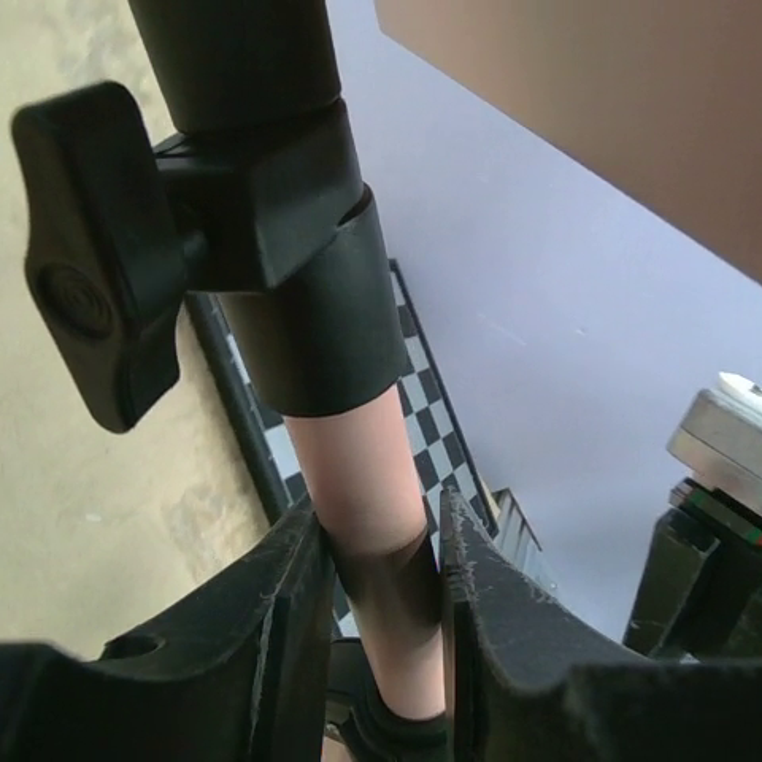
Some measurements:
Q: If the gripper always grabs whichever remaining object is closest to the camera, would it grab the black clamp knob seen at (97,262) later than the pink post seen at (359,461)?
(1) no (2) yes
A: 1
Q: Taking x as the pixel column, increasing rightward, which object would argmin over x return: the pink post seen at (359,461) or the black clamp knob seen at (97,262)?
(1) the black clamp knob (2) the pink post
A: 1
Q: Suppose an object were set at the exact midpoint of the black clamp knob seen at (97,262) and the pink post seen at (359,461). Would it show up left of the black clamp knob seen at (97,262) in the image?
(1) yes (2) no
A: 2
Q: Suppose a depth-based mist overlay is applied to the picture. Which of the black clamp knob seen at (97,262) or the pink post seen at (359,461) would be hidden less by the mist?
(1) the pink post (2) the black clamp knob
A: 2
